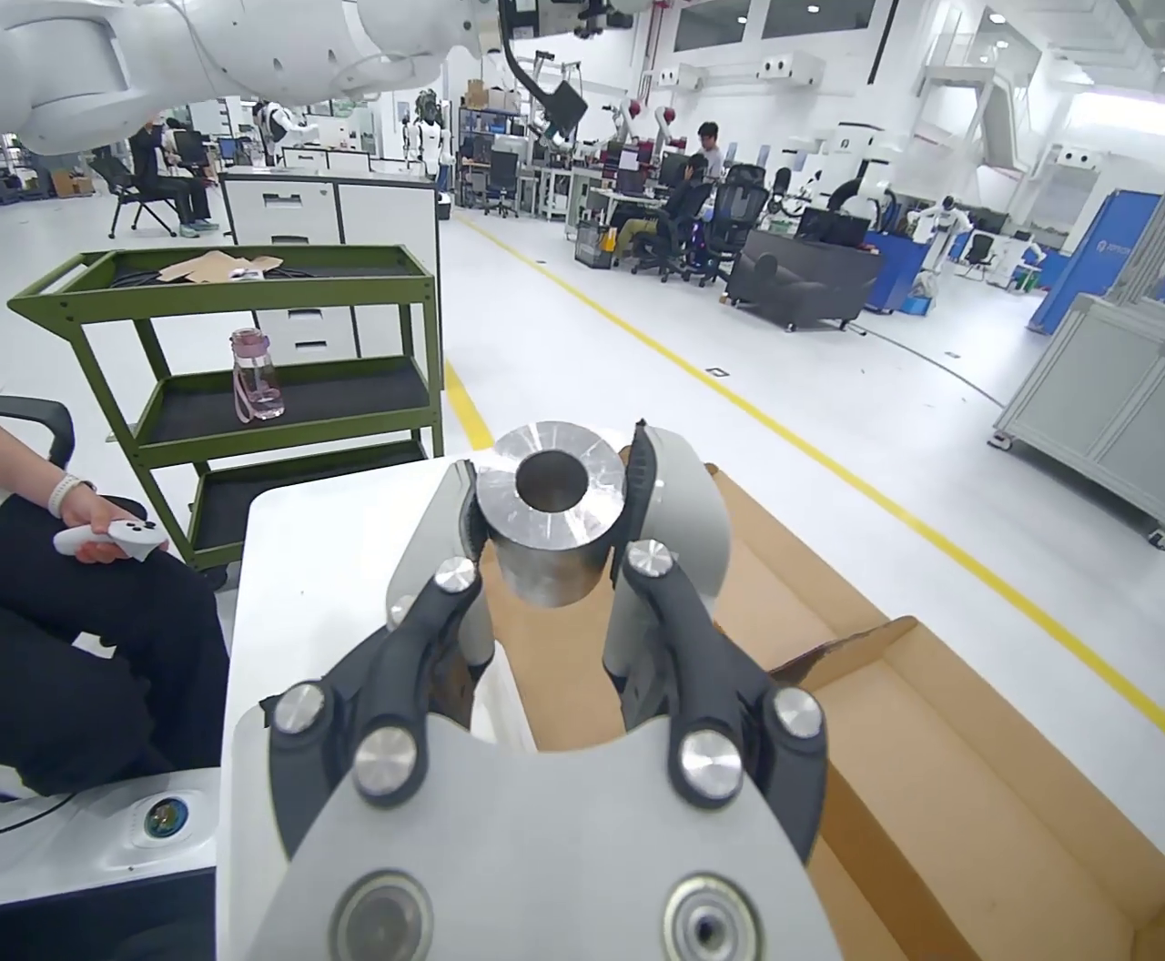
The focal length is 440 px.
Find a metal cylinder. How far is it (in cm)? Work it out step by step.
Location: (531, 531)
Edges: (482, 514), (620, 514)
Apparent size = 620 − 482 = 138 px
Physical size ≈ 3.4 cm
Depth = focal length × physical size ÷ apparent size = 440 × 3.4 ÷ 138 = 10.8 cm
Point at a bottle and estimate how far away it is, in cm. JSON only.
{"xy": [257, 385], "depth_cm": 103.4}
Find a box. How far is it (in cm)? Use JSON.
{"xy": [965, 842], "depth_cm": 29.2}
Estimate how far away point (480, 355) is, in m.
2.337
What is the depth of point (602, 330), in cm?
276.6
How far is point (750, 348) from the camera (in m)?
2.758
